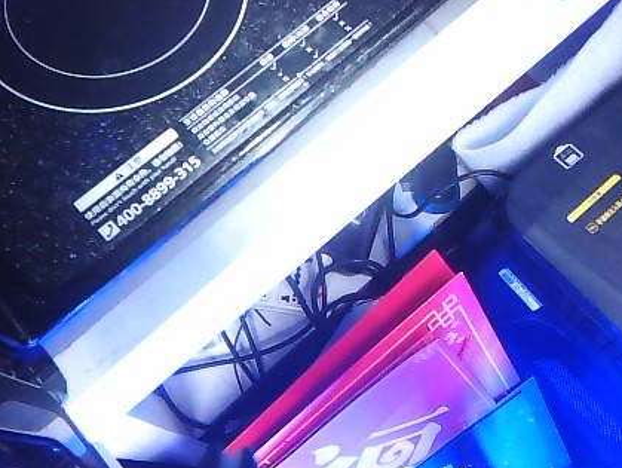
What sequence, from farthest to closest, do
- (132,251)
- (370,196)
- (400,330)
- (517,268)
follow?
(517,268) > (400,330) > (370,196) > (132,251)

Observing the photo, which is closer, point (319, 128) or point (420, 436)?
point (319, 128)

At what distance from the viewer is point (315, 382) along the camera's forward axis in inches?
23.44

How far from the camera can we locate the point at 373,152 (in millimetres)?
385

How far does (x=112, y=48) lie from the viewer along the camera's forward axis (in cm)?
35.9

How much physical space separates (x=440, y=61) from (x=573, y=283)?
298mm

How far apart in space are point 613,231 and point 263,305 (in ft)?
1.181

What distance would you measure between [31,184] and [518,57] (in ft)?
0.960

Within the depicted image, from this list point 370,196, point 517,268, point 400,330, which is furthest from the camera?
point 517,268

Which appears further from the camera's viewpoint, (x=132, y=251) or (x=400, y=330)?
(x=400, y=330)

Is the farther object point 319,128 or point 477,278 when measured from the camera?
point 477,278

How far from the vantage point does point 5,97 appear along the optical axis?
351 mm

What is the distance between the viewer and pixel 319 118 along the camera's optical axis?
14.33 inches

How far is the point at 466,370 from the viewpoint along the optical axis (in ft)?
2.146

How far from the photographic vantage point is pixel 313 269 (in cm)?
77.4

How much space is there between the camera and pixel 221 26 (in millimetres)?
361

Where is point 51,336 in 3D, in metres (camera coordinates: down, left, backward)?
(0.047, 0.120, -0.314)

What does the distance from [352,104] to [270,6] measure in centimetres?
7.0

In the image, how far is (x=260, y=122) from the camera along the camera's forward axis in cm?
34.4

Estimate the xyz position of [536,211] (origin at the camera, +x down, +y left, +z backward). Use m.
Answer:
(-0.021, -0.208, -0.627)

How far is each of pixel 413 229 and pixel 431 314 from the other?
9.05 inches

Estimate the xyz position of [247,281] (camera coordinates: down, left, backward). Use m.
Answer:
(0.026, 0.035, -0.375)

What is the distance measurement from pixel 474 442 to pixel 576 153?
317 millimetres
